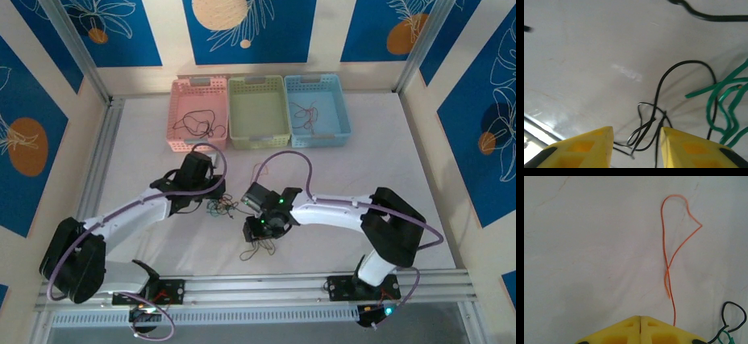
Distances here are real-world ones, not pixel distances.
Q1. I'm wondering how far point (740, 176) is from point (588, 255). Tell me briefly.
A1. About 31.2 centimeters, straight-line.

Q2. I'm wondering how far point (535, 255) is from point (645, 261). Tell me briefly.
A2. About 11.9 centimeters, straight-line.

Q3. I'm wondering how far point (559, 320) is from point (646, 311). Tell me briefly.
A3. About 9.3 centimeters, straight-line.

Q4. How far is point (535, 255) from me, looking through this camera? Tell me briefly.
A4. It's 16.3 centimeters away.

Q5. is point (646, 311) further away than 11 centimeters from cam
(yes/no)
A5. Yes

Q6. what depth is point (690, 317) at
Tell me briefly.
A6. Maybe 20.8 centimeters.

Q7. How far into the scene is point (588, 255), counting from the camera? Tell me briefly.
A7. It's roughly 18.0 centimeters from the lens.

